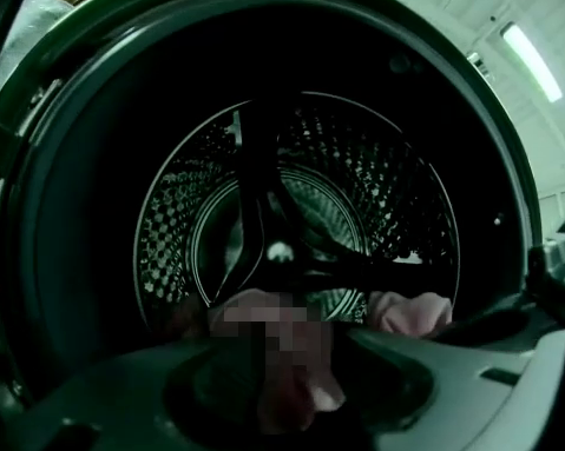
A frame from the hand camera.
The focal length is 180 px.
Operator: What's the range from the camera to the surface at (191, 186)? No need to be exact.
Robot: The distance from the camera to the surface at (191, 186) is 37 cm.
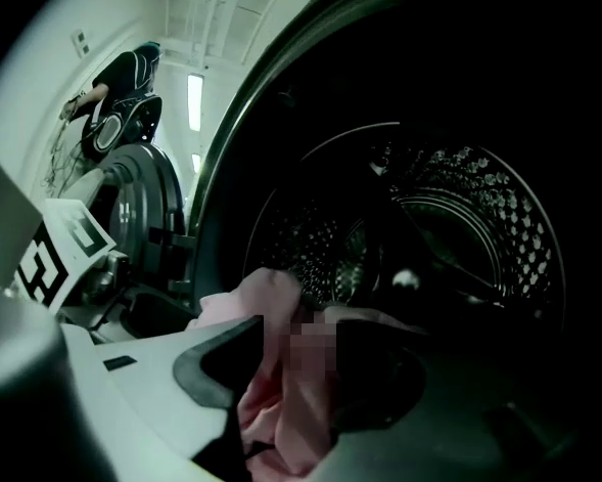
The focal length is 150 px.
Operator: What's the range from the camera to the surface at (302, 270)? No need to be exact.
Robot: The distance from the camera to the surface at (302, 270) is 48 cm.
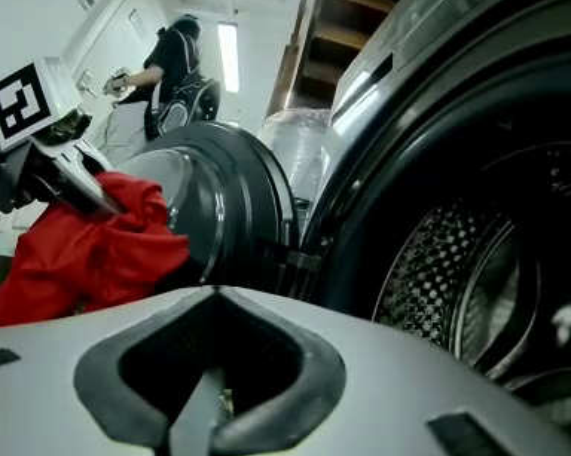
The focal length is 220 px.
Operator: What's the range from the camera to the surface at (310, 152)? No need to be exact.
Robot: The distance from the camera to the surface at (310, 152) is 87 cm.
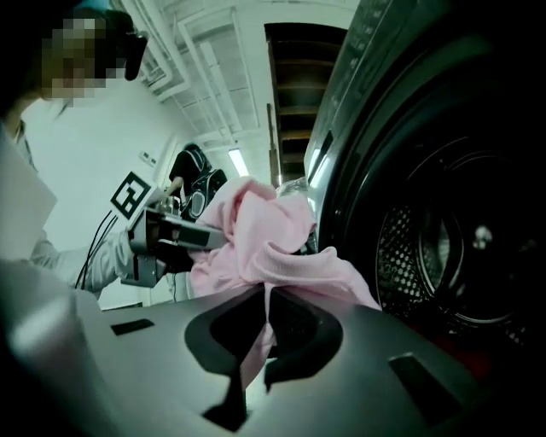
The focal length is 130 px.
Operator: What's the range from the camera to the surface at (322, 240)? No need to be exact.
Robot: The distance from the camera to the surface at (322, 240) is 27 cm.
